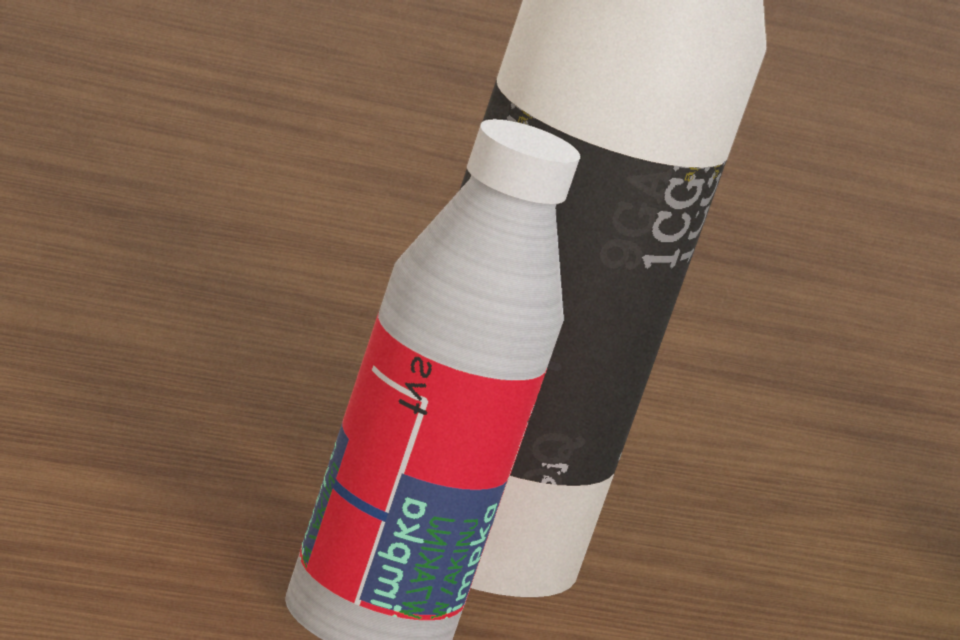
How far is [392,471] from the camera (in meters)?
1.035

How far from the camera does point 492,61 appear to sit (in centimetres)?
172.1

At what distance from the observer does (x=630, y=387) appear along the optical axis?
1118mm

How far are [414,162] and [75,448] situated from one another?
42.5 cm

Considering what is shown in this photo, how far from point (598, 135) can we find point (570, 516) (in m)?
0.129

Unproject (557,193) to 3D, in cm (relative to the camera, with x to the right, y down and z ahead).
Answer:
(2.2, -3.6, 102.2)

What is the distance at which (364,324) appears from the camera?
1320 mm

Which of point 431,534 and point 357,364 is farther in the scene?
point 357,364

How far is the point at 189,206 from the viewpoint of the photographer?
4.531ft

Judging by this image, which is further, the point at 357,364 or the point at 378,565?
the point at 357,364

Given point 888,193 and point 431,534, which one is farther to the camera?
point 888,193

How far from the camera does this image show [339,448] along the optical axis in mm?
1051

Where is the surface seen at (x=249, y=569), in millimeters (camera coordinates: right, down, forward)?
(-70, 76, 1085)

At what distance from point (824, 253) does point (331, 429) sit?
17.30 inches

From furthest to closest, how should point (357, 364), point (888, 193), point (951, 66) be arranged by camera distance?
point (951, 66) → point (888, 193) → point (357, 364)

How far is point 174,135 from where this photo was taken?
4.782ft

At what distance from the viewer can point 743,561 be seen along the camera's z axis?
4.000 ft

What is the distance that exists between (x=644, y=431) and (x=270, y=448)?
0.598 feet

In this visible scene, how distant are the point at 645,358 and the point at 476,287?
0.376 feet

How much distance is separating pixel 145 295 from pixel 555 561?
0.220 metres

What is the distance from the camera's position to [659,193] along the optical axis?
1.085 m

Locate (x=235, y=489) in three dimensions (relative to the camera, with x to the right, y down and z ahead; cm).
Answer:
(-7.8, 5.4, 113.9)

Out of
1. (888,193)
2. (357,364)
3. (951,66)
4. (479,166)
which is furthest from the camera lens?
(951,66)
